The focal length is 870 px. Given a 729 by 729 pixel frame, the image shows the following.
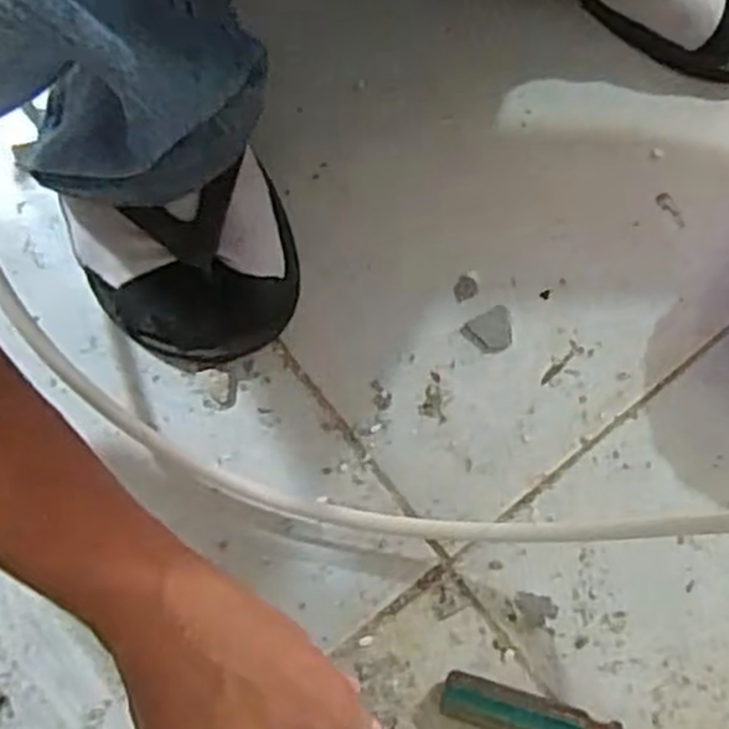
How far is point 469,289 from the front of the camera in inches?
18.52

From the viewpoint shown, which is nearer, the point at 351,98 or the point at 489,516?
the point at 489,516

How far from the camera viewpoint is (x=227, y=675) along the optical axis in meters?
0.283

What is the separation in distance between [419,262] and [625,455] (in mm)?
154

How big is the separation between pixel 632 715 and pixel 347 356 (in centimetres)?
23.1

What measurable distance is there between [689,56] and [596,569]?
288 millimetres

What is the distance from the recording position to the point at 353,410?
0.463 meters

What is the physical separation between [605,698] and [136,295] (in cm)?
31.0

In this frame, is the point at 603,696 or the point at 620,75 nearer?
the point at 603,696

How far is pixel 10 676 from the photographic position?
1.479 ft

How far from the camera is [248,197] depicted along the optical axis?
18.03 inches

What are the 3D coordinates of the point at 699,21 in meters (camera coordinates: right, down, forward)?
(0.186, -0.190, 0.461)

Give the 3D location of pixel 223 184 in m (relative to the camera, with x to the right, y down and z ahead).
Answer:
(-0.071, -0.093, 0.450)

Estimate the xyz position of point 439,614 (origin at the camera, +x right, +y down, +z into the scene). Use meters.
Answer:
(0.038, 0.125, 0.434)

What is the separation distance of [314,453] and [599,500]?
0.150m

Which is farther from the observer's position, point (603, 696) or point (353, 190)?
point (353, 190)

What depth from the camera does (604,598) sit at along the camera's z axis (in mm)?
427

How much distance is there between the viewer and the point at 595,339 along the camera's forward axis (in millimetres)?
456

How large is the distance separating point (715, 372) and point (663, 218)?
0.299 ft

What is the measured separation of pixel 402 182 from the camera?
1.631 feet

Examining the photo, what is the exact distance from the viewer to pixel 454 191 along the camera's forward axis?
1.612ft
